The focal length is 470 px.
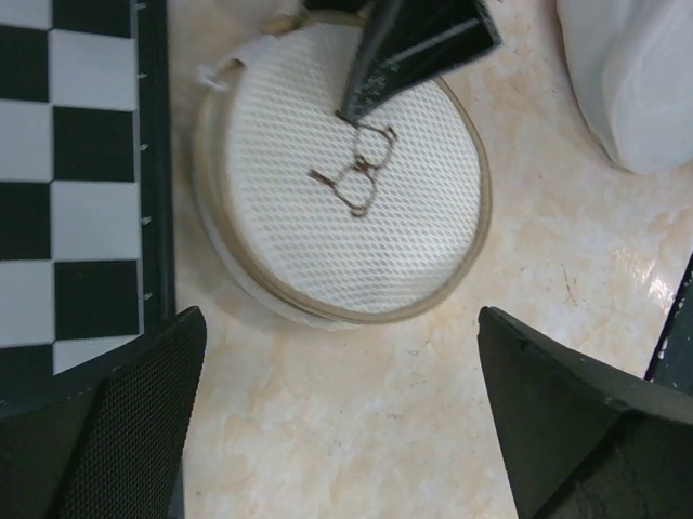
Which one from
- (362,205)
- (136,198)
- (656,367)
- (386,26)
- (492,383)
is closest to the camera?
(492,383)

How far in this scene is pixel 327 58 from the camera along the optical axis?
9.47 inches

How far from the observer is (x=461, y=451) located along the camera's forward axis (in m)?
0.29

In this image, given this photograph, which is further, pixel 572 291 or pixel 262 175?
pixel 572 291

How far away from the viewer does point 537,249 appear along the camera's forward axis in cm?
32.7

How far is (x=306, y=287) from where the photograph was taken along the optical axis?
0.724 feet

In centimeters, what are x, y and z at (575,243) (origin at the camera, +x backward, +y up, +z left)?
(-34.0, 1.1, -16.6)

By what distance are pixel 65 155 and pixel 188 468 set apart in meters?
0.16

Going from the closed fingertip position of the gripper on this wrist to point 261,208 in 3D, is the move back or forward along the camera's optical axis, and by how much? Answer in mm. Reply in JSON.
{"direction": "forward", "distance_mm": 67}

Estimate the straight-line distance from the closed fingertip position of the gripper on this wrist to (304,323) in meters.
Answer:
0.12

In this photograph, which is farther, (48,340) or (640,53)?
(640,53)

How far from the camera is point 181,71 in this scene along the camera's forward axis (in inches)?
9.88

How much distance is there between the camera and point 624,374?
0.09 m

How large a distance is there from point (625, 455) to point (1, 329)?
225mm

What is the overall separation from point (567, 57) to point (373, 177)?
0.20 meters

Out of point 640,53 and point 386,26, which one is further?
point 640,53

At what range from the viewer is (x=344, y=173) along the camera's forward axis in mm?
240

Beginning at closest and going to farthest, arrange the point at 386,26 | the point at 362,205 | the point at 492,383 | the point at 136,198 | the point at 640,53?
the point at 492,383 < the point at 386,26 < the point at 136,198 < the point at 362,205 < the point at 640,53

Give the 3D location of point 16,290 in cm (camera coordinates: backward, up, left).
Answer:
(-19.7, -1.3, 14.1)

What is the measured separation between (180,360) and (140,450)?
0.091ft

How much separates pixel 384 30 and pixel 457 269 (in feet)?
0.42

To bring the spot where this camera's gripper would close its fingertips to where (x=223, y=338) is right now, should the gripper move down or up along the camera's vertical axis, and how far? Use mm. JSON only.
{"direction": "down", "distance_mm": 23}

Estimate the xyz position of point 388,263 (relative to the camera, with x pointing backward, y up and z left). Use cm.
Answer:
(-24.3, -0.2, -2.1)

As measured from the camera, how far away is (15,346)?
7.68 inches

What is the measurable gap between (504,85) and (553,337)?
0.591 ft

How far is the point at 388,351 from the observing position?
28.0cm

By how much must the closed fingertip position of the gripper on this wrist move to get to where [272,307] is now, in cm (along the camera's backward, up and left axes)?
(-8.9, -0.5, 3.6)
